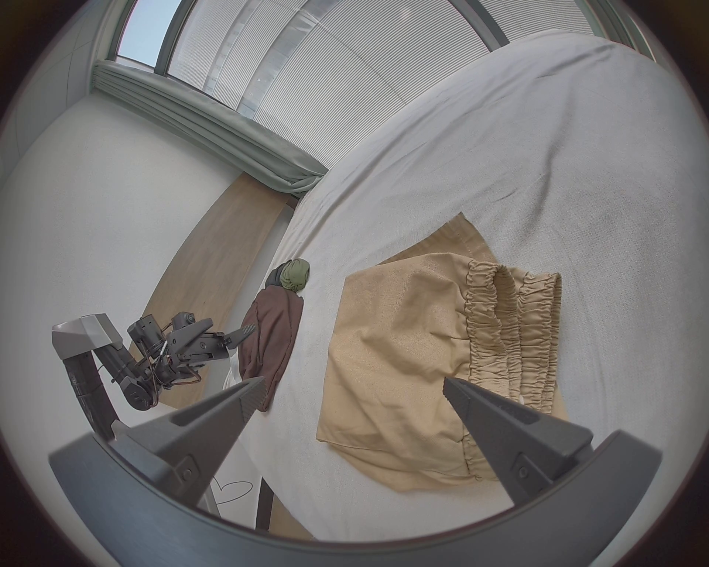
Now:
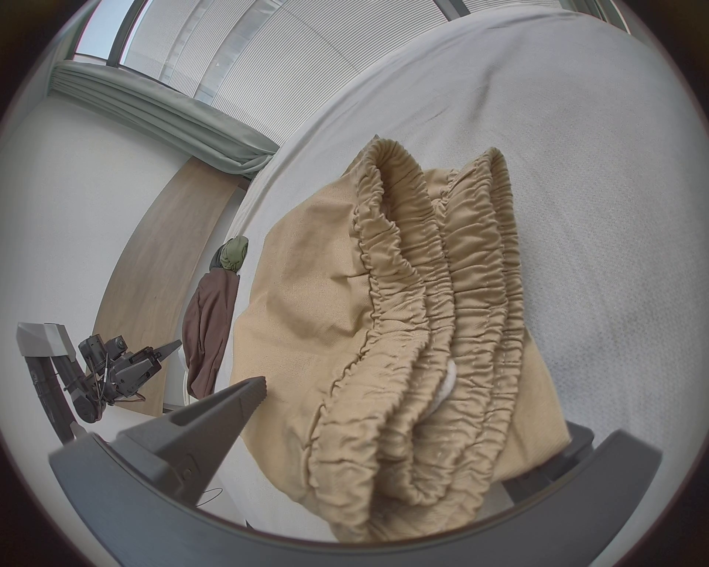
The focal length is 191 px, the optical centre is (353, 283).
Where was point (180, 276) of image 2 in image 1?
[229, 285]
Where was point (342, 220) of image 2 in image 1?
[443, 291]
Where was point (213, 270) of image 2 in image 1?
[272, 287]
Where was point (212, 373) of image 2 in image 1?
[273, 384]
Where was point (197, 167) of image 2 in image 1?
[248, 183]
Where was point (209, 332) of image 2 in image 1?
[270, 347]
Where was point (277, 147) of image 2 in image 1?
[326, 170]
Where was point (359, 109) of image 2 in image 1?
[423, 156]
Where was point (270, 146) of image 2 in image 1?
[318, 168]
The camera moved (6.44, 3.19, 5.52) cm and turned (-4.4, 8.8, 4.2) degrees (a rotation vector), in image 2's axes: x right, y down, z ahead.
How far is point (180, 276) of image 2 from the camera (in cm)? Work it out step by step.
Same point in image 1: (229, 285)
Lens distortion: too large to triangulate
Estimated depth ≈ 73.1 cm
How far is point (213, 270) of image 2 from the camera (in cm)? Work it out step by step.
Same point in image 1: (272, 287)
Lens distortion: too large to triangulate
Estimated depth ≈ 48.6 cm
